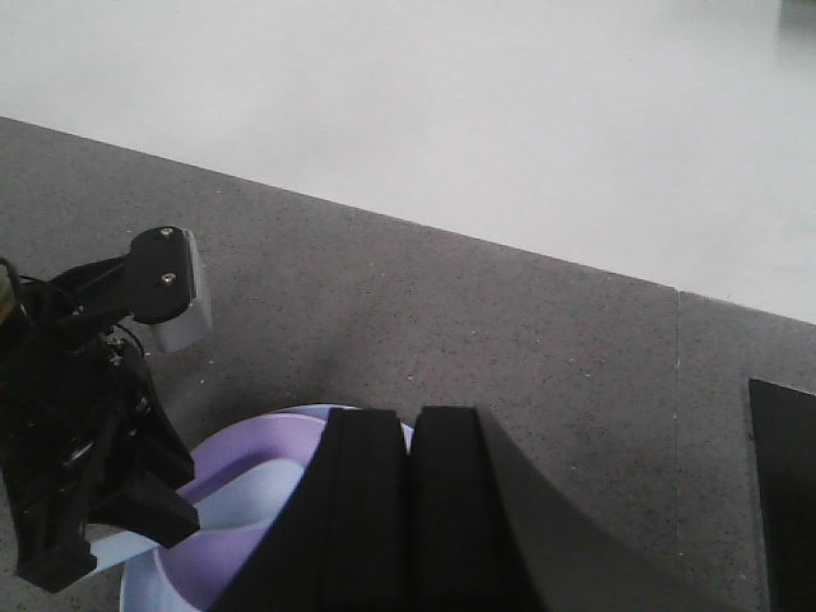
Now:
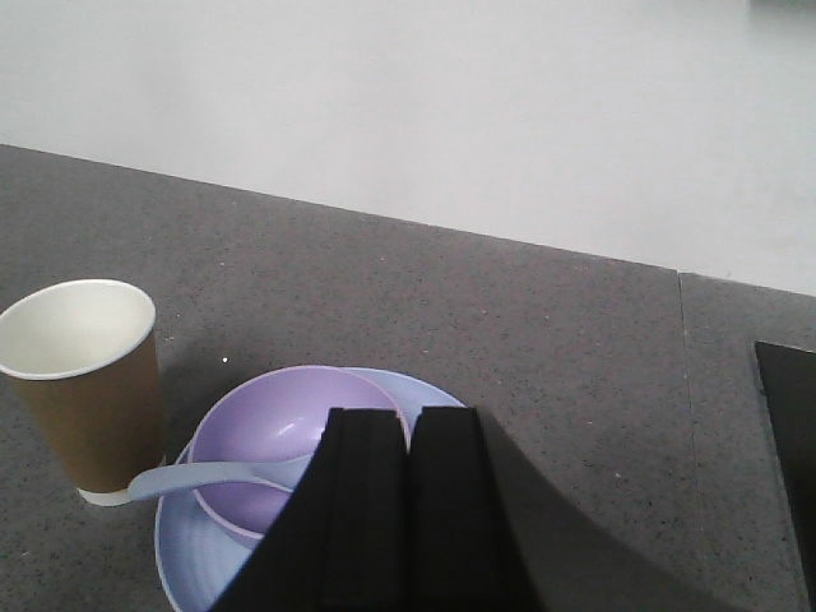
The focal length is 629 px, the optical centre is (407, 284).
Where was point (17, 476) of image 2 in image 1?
out of view
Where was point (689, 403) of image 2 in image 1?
[675, 448]
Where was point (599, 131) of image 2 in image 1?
[606, 146]
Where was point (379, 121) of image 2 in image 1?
[373, 117]
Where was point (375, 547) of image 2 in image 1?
on the gripper
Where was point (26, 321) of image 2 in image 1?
out of view
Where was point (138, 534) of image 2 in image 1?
[106, 585]
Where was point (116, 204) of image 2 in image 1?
[94, 188]
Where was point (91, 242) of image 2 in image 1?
[66, 235]
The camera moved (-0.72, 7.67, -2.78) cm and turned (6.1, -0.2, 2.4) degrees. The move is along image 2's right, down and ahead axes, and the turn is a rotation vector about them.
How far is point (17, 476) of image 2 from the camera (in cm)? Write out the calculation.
Same point in image 1: out of view, so can't triangulate
Estimated depth ~ 42.7 cm
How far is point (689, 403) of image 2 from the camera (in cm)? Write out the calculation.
Same point in image 1: (675, 448)
Lens distortion: small
Corrected for the turn = (675, 448) rotated by (-6.1, 0.2, -2.4) degrees = (695, 510)
Parallax in y = 510 - 403 = 107 px
Pixels from centre = 510 - 284 = 226 px
Depth = (focal length * move down - pixels from centre * move ahead) / parallax = (629 * 7.67 - 226 * (-2.78)) / 107 = (4824.43 - (-628.28)) / 107 = 5452.71 / 107 = 51.0 cm
